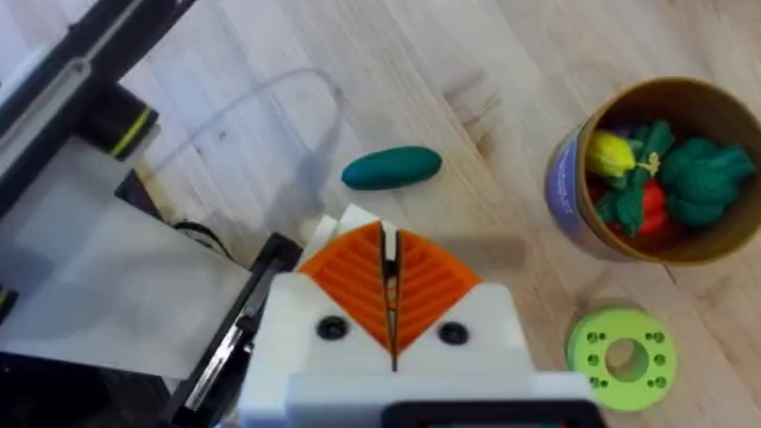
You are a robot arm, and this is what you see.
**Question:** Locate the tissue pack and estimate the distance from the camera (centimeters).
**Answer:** No tissue pack in view, so I can't say.

